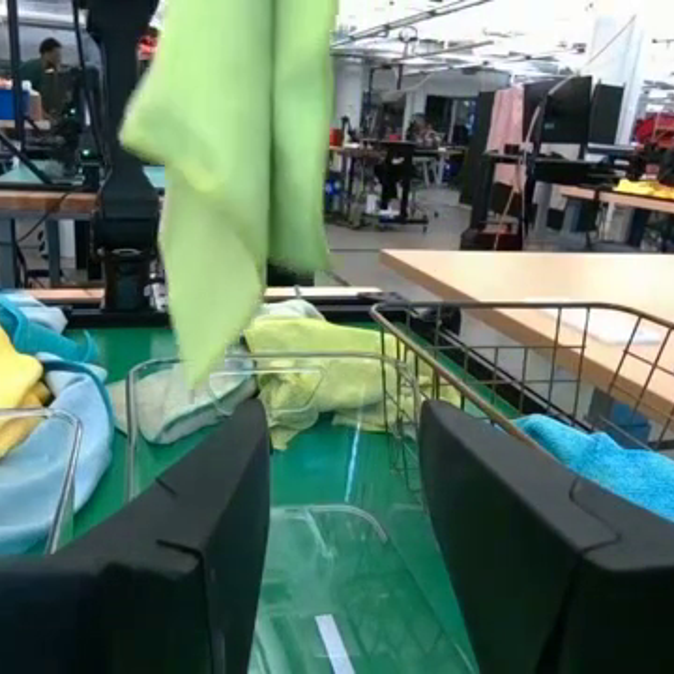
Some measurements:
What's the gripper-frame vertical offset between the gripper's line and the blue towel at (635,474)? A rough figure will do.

down: 119 mm

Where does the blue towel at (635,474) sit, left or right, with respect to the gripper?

right

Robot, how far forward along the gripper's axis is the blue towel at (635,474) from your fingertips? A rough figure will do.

about 169 mm

